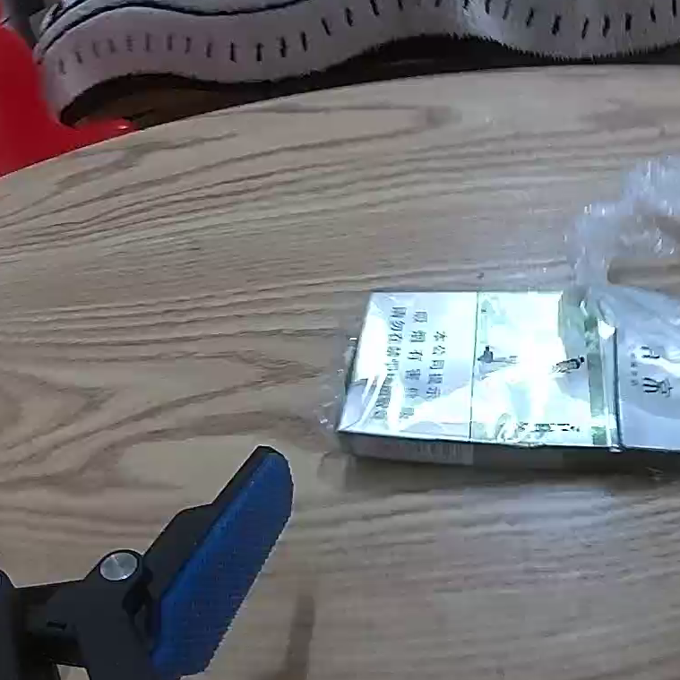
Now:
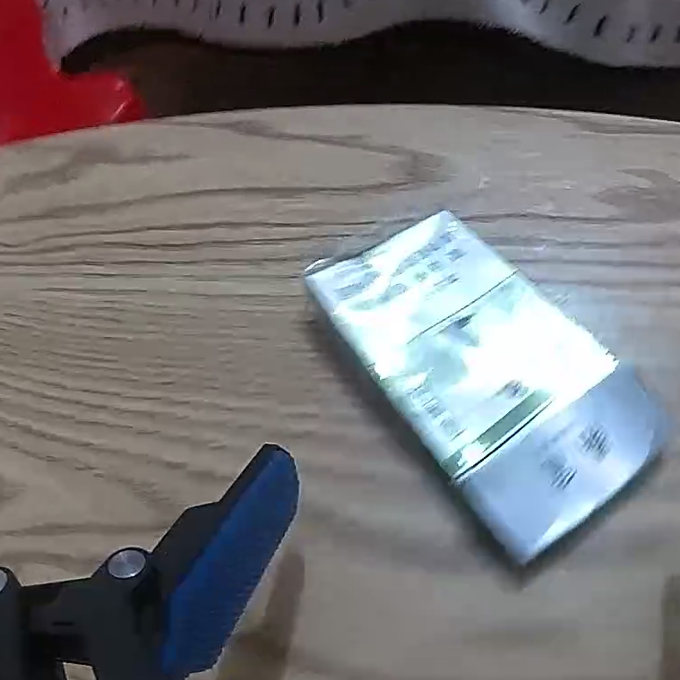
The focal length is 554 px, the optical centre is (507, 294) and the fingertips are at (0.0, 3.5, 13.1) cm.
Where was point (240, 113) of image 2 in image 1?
[260, 103]
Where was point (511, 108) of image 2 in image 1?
[492, 70]
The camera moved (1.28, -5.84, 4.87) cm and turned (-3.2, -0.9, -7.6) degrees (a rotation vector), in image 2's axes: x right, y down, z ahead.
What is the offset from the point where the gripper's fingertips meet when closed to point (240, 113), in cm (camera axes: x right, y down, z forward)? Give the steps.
Same point in image 1: (260, 103)
Lens distortion: too large to triangulate
Depth ≈ 23.7 cm
Right of the camera ≈ -13.0 cm
Down from the camera ≈ -8.8 cm
From the fingertips = (right, down, depth) - fingertips = (-13.0, -8.8, 23.7) - (0.0, 3.5, 13.1) = (-13.0, -12.3, 10.6) cm
If I closed now, would that point be between the fingertips? no
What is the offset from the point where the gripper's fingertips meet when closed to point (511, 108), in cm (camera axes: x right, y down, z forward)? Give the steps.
Same point in image 1: (492, 70)
Lens distortion: too large to triangulate
Depth ≈ 24.6 cm
Right of the camera ≈ 0.2 cm
Down from the camera ≈ -8.6 cm
From the fingertips = (right, down, depth) - fingertips = (0.2, -8.6, 24.6) - (0.0, 3.5, 13.1) = (0.2, -12.1, 11.5) cm
If I closed now, would that point be between the fingertips? no
